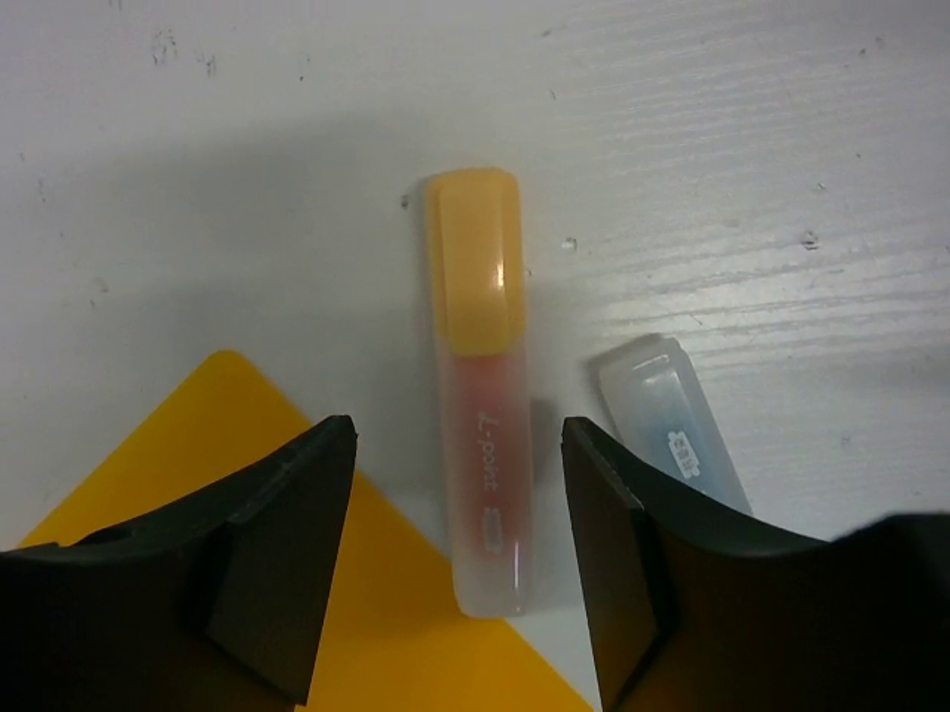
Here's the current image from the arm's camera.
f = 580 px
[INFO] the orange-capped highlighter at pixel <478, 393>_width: 1 inch
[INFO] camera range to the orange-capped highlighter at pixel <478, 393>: 6 inches
